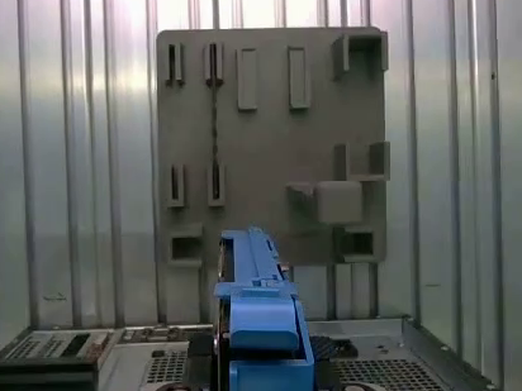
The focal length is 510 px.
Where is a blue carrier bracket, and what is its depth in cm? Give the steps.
Location: (271, 366)
Edges: (229, 350), (310, 343)
Size in the image = sqrt((310 - 229)^2 + (350 - 343)^2) = 81 px
Actual size ≈ 2.2 cm
Distance = focal length * actual size / size in the image = 510 * 2.2 / 81 = 13.9 cm
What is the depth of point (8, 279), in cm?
46.9
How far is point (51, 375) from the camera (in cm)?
32.7
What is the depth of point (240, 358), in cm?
13.2
